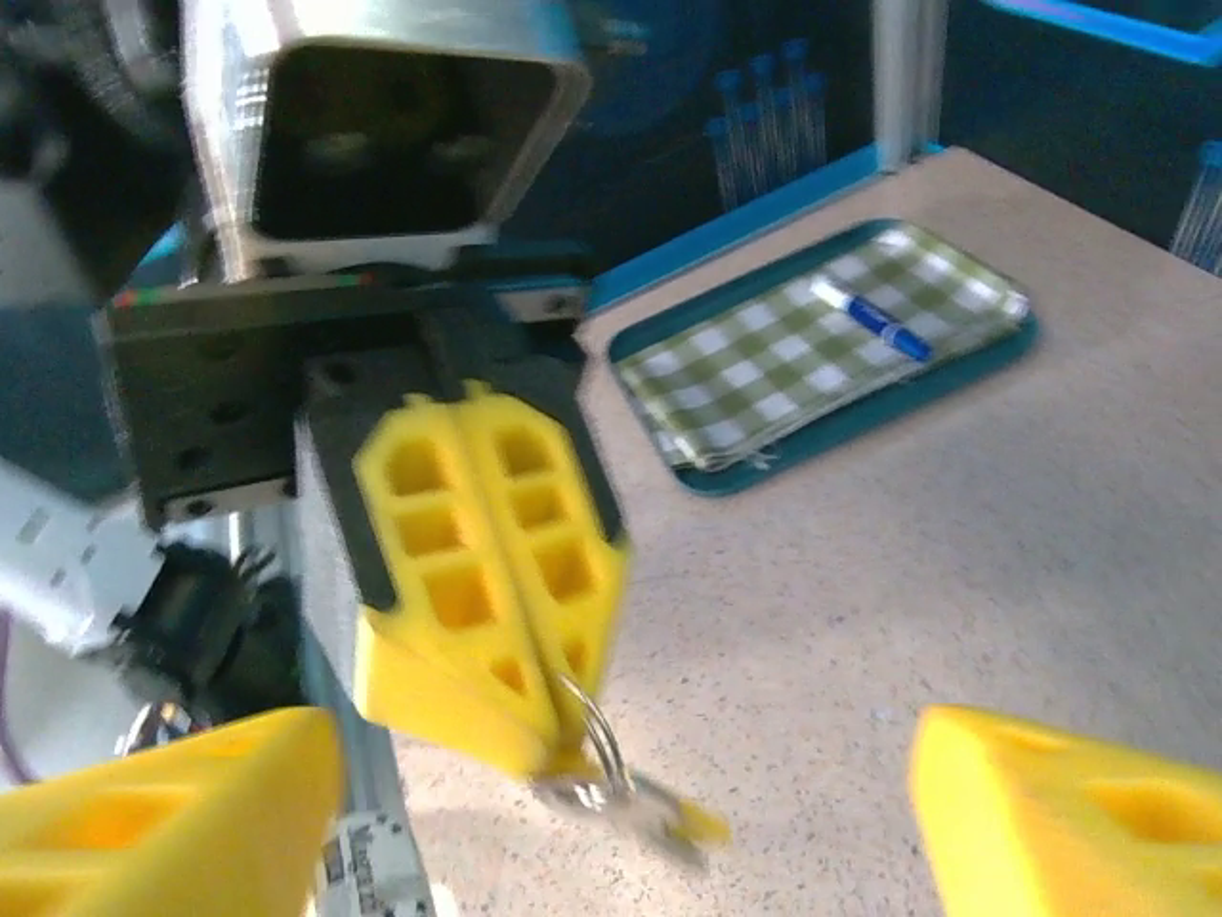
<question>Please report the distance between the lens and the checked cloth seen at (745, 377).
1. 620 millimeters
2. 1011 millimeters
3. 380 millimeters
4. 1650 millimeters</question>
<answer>1.</answer>
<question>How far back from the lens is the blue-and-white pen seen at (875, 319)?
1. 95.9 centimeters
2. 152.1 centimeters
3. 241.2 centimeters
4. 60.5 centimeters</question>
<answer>4.</answer>
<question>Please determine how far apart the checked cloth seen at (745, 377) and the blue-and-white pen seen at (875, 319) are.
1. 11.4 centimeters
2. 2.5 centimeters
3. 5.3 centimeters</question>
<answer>1.</answer>
